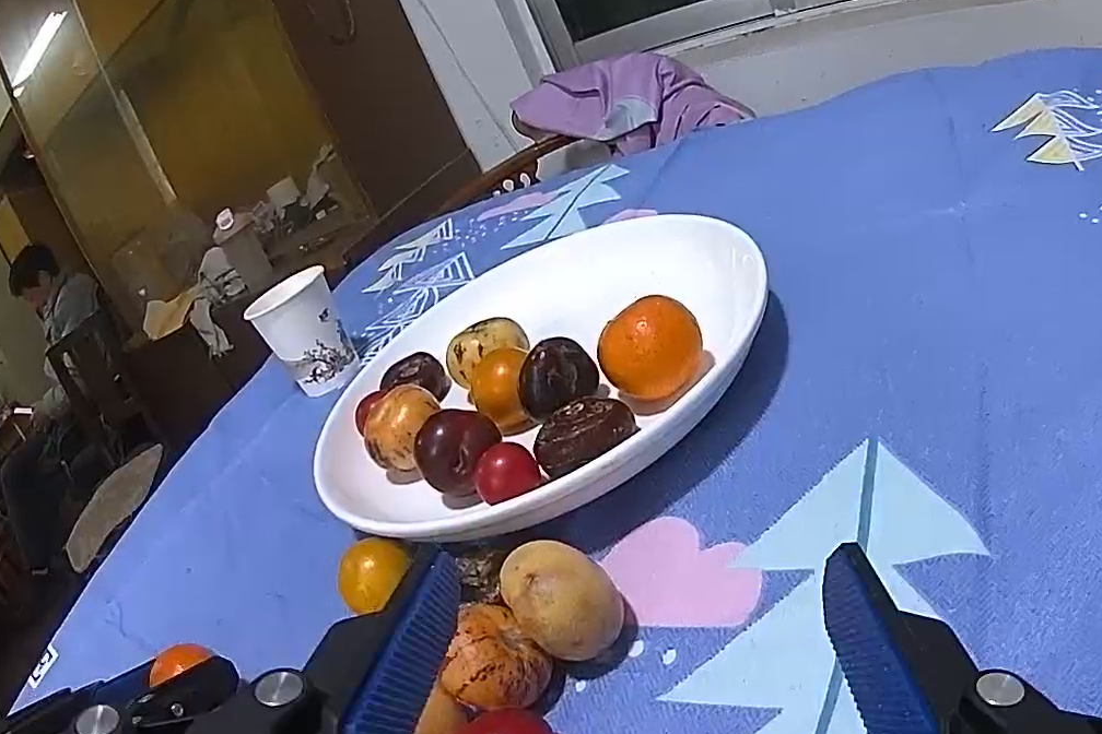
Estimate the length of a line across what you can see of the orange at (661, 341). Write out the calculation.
Physical size ≈ 4.4 cm
Edges: (610, 380), (693, 318)
Size in pixels = √((693 − 610)² + (380 − 318)²) = 104 px
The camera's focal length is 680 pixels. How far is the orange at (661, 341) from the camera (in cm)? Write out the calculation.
Distance from the camera = focal length × physical size ÷ size in pixels = 680 × 4.4 ÷ 104 = 28.8 cm
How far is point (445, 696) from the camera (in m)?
0.186
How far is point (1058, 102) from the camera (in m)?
0.407
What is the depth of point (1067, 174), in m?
0.346
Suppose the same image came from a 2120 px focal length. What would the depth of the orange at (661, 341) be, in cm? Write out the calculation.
Distance from the camera = focal length × physical size ÷ size in pixels = 2120 × 4.4 ÷ 104 = 89.7 cm
